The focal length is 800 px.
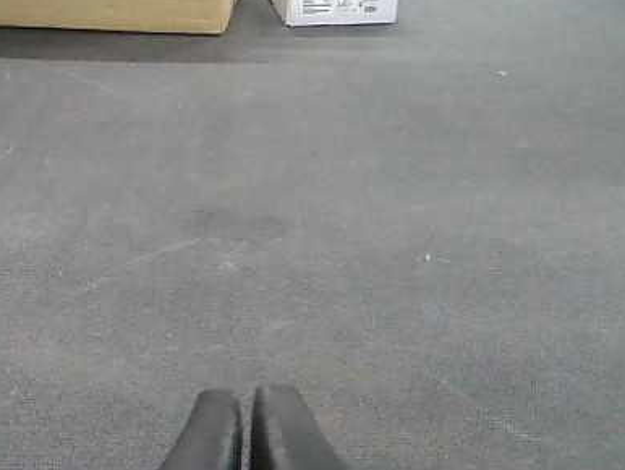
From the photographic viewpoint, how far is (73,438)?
0.338 m

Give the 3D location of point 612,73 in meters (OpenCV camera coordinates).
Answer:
(0.311, -0.168, 0.871)

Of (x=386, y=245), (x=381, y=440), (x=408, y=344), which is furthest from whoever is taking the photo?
(x=386, y=245)

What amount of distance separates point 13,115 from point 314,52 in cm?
35.7

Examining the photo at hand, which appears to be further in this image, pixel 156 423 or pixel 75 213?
pixel 75 213

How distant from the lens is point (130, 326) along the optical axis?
413mm

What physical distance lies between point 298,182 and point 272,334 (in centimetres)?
19.7

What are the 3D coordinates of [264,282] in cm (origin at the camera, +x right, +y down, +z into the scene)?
(-2.7, 2.8, 46.0)

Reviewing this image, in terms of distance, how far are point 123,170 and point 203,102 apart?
171 mm

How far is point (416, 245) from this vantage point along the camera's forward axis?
0.510 meters

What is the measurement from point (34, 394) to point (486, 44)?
0.753m

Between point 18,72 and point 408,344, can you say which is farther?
point 18,72

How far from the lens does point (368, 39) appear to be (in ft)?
3.190

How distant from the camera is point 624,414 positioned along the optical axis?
0.375 m

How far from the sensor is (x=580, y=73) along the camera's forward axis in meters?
0.868

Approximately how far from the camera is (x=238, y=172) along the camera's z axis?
601 mm

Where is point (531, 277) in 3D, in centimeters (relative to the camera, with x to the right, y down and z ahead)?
(12.7, 2.5, 48.1)

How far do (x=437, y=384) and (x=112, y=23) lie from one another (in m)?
0.712

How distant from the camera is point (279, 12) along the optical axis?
1055mm

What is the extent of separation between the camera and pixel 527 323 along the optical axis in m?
0.437

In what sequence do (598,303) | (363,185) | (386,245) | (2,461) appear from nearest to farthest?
(2,461)
(598,303)
(386,245)
(363,185)

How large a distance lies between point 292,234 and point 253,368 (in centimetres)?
14.5

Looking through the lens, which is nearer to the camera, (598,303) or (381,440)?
(381,440)
